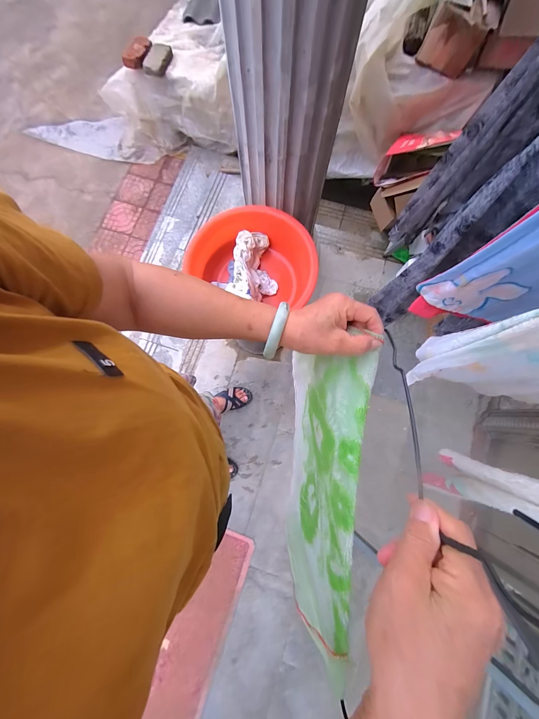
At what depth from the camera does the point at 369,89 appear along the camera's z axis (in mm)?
1200

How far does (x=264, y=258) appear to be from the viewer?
95.0 centimetres

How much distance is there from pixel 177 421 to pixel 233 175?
188.2 centimetres

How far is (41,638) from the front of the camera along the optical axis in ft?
0.455

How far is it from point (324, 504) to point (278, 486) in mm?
939

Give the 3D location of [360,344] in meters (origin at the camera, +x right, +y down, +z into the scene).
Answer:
(0.106, -0.018, 0.313)

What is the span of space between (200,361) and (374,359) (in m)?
1.119

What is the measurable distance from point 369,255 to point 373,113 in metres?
0.623

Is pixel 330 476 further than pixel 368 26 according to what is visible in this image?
No

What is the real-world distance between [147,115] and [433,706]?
2.570m

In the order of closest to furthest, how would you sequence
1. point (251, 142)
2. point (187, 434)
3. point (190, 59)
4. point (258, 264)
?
point (187, 434) < point (251, 142) < point (258, 264) < point (190, 59)

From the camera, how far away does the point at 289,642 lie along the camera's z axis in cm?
112.2

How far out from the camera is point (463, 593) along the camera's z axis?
0.165 metres

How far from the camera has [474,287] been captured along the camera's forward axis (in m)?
0.497

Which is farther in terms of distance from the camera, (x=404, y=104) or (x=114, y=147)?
(x=114, y=147)

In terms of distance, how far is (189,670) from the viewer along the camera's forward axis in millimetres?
1068

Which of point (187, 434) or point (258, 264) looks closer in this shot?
point (187, 434)

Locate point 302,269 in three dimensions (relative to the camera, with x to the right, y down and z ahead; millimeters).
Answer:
(116, -316, 941)

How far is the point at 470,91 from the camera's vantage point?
1.081m

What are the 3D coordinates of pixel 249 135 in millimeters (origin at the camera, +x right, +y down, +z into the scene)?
(-53, -592, 709)

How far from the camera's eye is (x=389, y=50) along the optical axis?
110.6 cm

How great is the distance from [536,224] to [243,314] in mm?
403

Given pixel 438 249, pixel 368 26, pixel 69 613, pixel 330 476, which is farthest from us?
pixel 368 26
